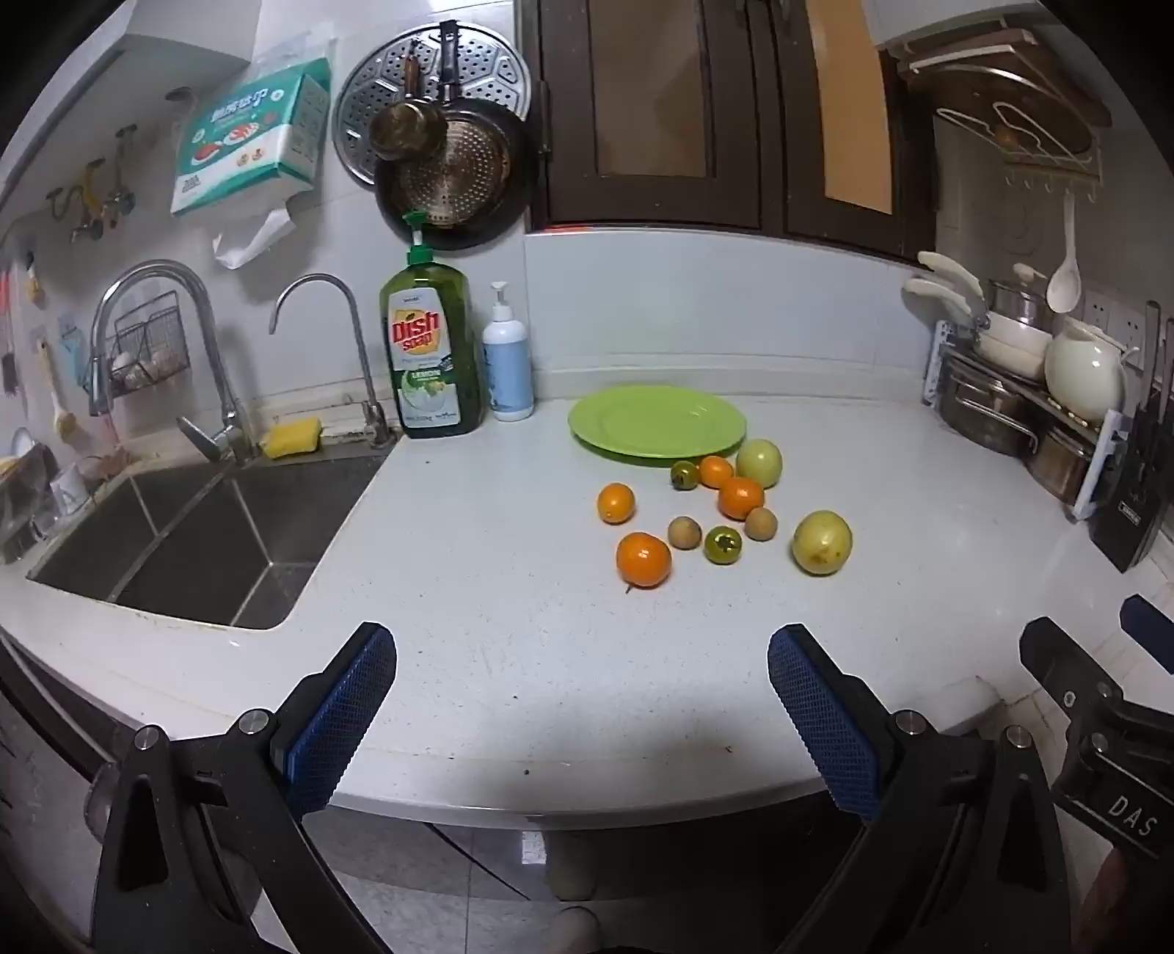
Placing cropped thumbnails of the large yellow-green fruit at (821, 544) and the orange at (642, 558) side by side in their original left-to-right order, which would be at the right end, the large yellow-green fruit at (821, 544) or the orange at (642, 558)?

The large yellow-green fruit.

To bring the orange at (642, 558) toward the large yellow-green fruit at (821, 544), should the gripper drag it leftward in the image?

No.

